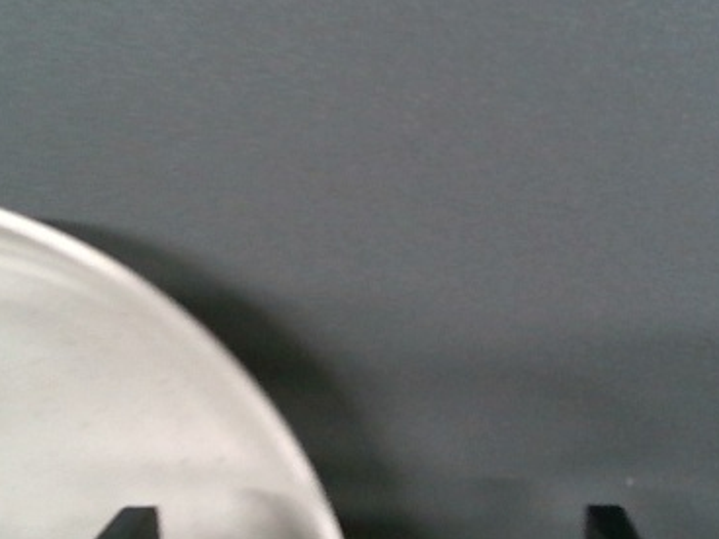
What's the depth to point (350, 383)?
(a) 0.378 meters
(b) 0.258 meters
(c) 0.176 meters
(c) 0.176 meters
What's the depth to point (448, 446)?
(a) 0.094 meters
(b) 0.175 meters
(b) 0.175 meters
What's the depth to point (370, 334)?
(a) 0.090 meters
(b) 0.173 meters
(b) 0.173 meters
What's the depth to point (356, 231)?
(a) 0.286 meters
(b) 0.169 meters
(b) 0.169 meters
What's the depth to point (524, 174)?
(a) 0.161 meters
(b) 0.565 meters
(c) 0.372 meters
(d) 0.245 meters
(a) 0.161 meters
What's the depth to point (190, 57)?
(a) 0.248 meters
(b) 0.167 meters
(b) 0.167 meters
